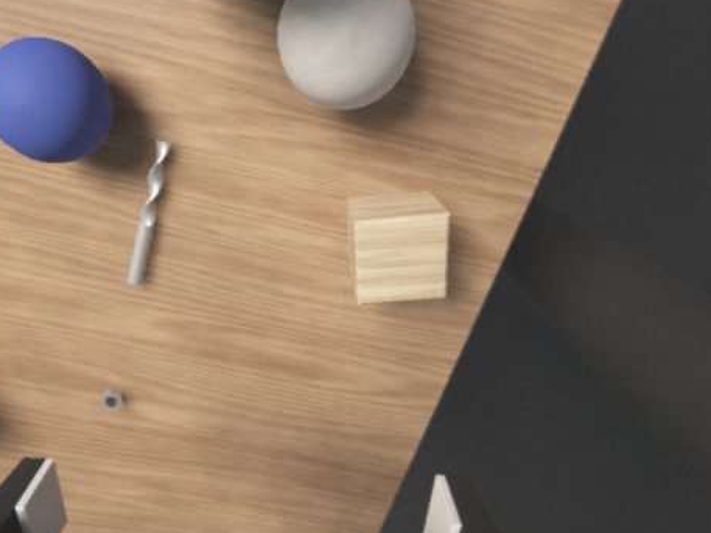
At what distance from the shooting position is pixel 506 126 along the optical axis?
192 mm

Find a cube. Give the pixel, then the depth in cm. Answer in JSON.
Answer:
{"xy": [399, 247], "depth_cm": 17.1}

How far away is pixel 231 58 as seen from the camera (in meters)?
0.17

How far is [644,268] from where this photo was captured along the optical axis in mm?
387

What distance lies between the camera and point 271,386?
0.23m

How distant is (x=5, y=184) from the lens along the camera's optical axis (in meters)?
0.18

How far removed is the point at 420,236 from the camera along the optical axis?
0.17 metres

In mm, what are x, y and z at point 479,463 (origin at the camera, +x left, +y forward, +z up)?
(-280, 1152, -467)

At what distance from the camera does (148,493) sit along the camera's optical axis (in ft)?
0.82

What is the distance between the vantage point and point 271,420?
23.7 cm

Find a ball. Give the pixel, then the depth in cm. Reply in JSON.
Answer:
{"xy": [346, 31], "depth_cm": 13.3}

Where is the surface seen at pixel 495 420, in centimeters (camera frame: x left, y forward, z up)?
(-30.1, 110.3, -34.7)

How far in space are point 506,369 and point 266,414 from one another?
0.90 m
